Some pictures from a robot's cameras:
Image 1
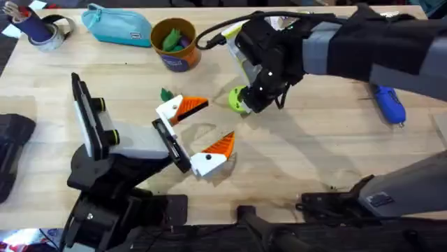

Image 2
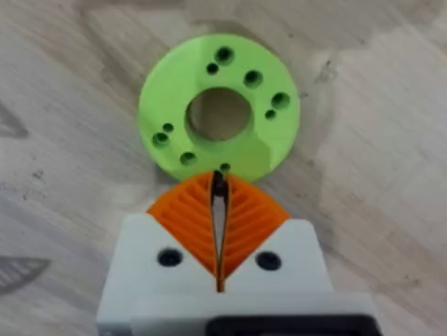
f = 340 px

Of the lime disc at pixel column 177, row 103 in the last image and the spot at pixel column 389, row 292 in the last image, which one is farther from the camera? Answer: the spot at pixel column 389, row 292 in the last image
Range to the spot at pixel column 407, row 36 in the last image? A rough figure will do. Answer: around 193mm
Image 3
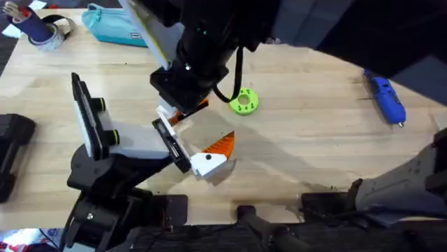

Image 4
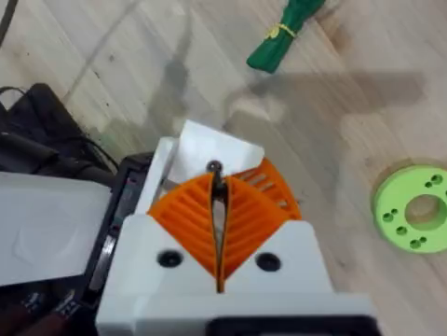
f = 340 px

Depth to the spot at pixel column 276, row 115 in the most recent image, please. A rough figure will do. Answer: around 371mm
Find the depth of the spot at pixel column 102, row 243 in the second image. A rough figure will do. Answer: around 243mm
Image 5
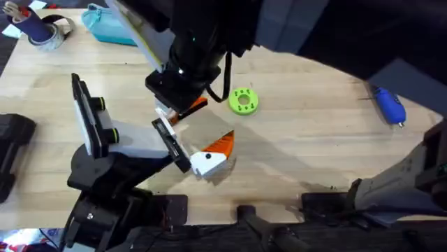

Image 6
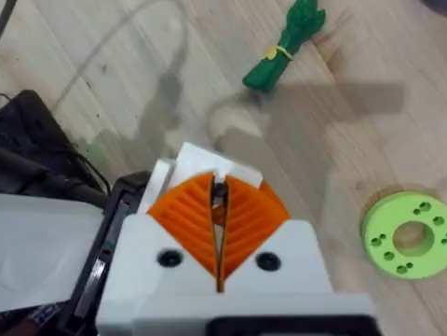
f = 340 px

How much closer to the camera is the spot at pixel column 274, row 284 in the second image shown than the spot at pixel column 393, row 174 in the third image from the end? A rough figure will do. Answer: 232mm
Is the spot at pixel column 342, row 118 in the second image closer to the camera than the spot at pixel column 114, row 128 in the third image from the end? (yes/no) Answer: yes
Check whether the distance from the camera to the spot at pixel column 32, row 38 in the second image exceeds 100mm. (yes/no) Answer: yes
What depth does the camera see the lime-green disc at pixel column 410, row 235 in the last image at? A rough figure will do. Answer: around 367mm
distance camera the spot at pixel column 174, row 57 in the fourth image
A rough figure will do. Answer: around 378mm
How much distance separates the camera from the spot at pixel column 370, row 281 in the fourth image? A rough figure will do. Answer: around 392mm
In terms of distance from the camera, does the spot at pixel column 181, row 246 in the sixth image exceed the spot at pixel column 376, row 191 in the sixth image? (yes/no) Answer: no
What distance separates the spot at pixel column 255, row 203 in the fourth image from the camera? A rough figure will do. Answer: around 156mm
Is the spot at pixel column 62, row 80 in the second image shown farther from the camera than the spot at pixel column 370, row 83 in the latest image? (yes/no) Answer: no
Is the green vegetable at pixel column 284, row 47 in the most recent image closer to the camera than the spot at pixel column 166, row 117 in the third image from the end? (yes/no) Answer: yes
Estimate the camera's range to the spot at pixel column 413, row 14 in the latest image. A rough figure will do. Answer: around 329mm
